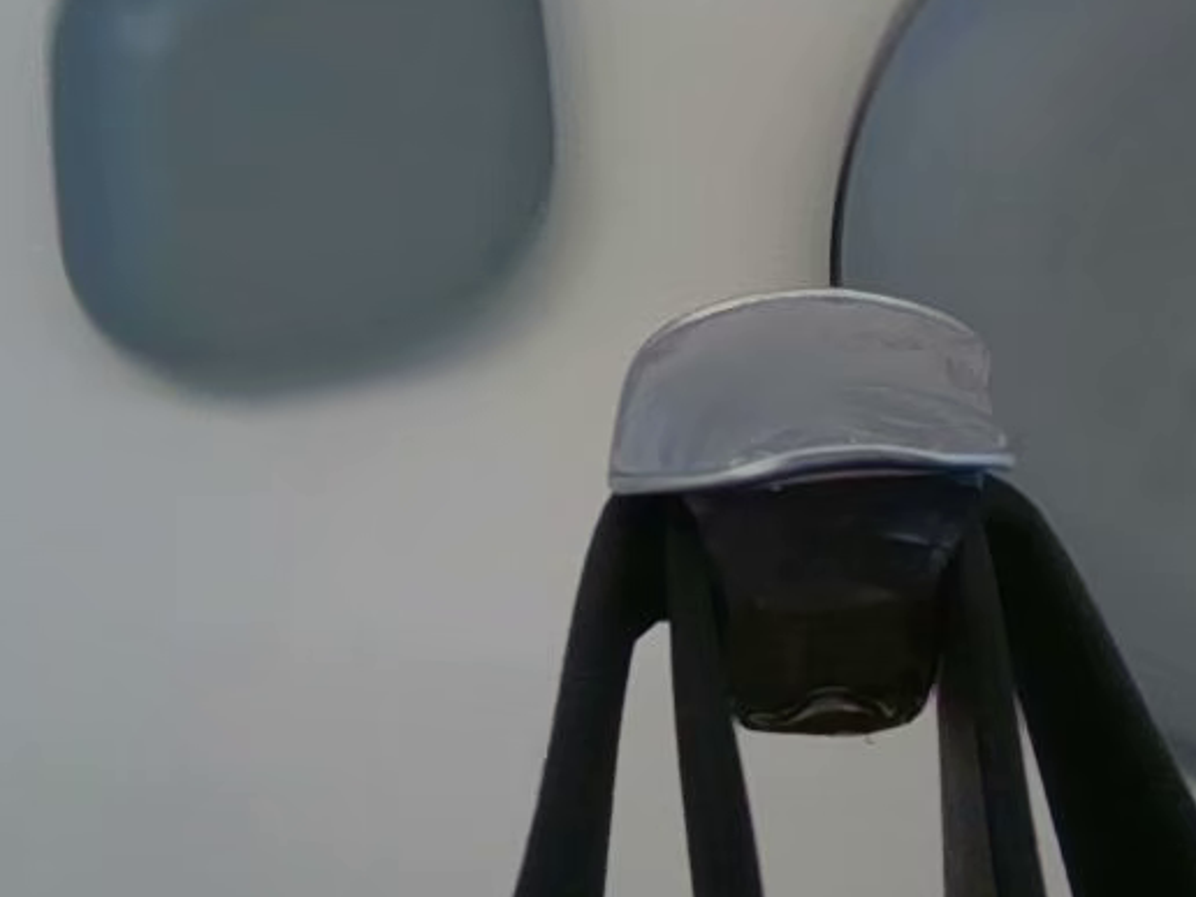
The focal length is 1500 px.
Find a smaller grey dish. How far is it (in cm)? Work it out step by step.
Location: (297, 63)
Edges: (54, 145), (548, 79)
Size in the image = √((548 - 54)² + (145 - 79)²) = 498 px
Actual size ≈ 12.7 cm
Depth = focal length × actual size / size in the image = 1500 × 12.7 / 498 = 38.3 cm
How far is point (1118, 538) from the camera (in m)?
0.322
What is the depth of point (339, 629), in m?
0.368
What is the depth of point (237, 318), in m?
0.379
